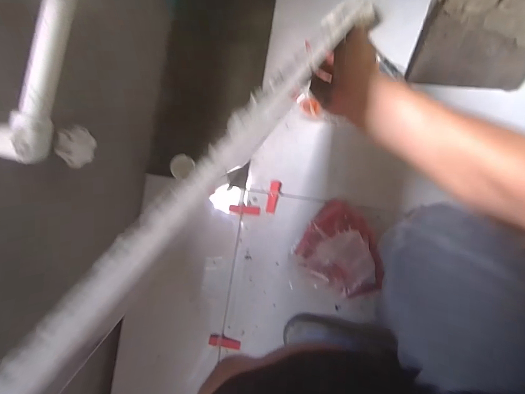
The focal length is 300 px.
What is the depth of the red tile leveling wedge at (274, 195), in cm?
68.4
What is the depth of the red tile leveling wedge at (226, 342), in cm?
68.2
